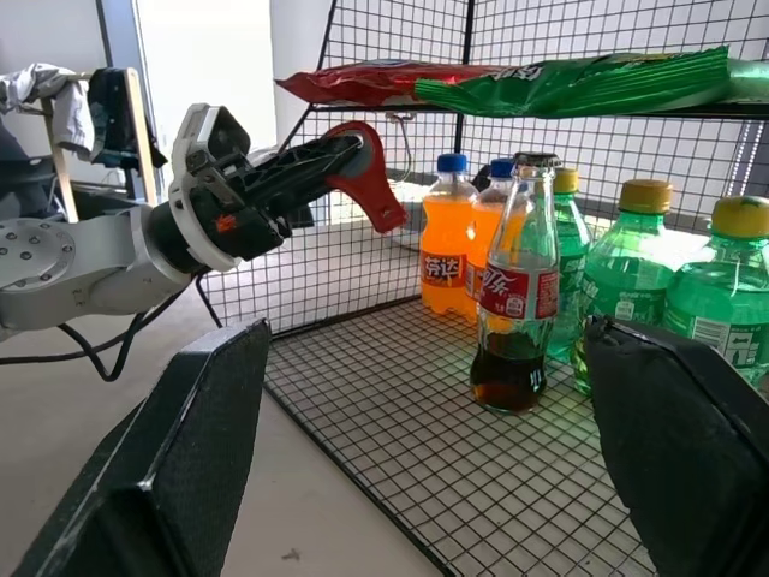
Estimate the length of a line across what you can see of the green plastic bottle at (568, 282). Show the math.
Real span ≈ 15.3 cm
Opposite edges: (566, 362), (573, 170)
Span in the image = √((573 - 566)² + (362 - 170)²) = 192 px
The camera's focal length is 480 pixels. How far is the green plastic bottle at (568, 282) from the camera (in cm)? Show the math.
Depth = focal length · real span / span in the image = 480 · 15.3 / 192 = 38.2 cm
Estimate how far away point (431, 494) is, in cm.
26.4
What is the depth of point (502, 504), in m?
0.26
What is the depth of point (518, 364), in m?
0.32
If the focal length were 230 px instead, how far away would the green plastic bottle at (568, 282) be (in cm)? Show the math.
Depth = focal length · real span / span in the image = 230 · 15.3 / 192 = 18.3 cm
